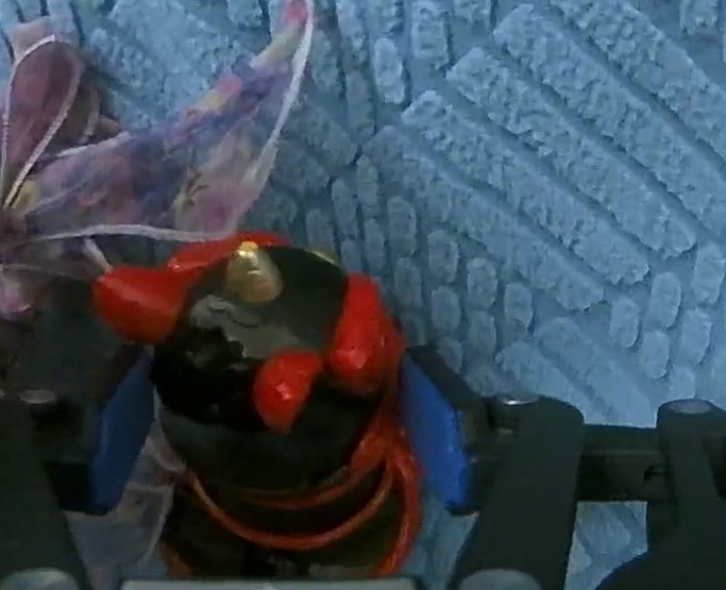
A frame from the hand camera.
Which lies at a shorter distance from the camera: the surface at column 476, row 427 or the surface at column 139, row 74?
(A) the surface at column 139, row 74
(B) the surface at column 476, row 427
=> (B) the surface at column 476, row 427
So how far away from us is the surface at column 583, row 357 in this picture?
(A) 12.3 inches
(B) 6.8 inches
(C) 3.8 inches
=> (B) 6.8 inches
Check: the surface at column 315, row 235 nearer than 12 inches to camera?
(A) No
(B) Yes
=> (B) Yes
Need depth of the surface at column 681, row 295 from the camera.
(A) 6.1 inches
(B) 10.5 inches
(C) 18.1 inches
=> (A) 6.1 inches
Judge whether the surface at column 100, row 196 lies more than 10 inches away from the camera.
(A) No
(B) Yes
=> (A) No
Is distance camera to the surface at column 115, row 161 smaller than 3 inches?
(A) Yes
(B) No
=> (B) No
